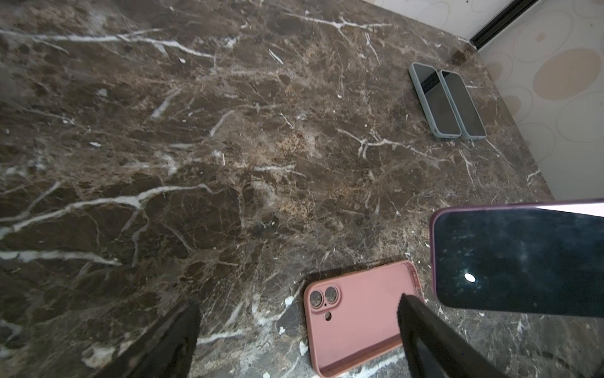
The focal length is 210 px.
(1) Are the gripper fingertips closer than 0.4 meters to the phone? Yes or no?
Solution: Yes
(2) left or right of the jaws: the case
Solution: It's right for the case.
(3) quick one: wrist camera frame, up or down for the fingers to point at the case
Solution: Should be down.
(4) how much further does the gripper need to advance to be level with the case
Roughly is fine.
Solution: Around 0.08 meters to go.
